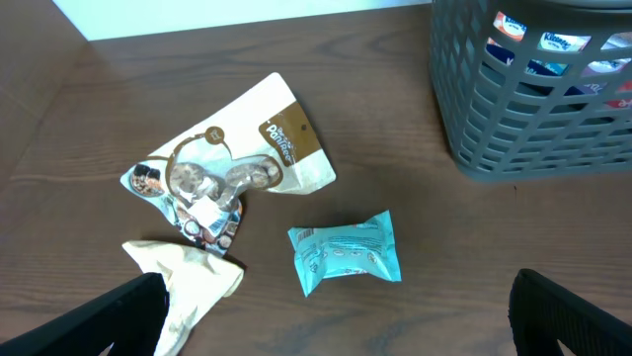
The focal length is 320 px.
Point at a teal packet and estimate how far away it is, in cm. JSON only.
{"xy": [348, 250], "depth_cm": 34.4}
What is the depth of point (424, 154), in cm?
43.4
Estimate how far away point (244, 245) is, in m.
0.410
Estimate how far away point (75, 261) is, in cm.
43.6
